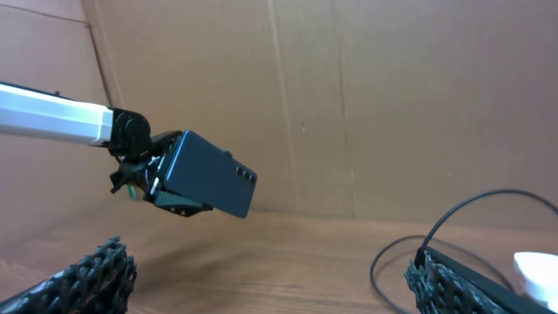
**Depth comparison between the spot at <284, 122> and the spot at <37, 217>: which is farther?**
the spot at <37, 217>

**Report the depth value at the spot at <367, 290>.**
42.6 centimeters

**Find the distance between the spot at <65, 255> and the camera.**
69.8 centimeters

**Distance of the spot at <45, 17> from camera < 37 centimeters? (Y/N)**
N

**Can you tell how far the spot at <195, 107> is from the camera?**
80.7 centimeters

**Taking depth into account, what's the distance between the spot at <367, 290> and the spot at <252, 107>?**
47.7 centimeters

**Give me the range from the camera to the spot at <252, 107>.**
71.4 centimeters

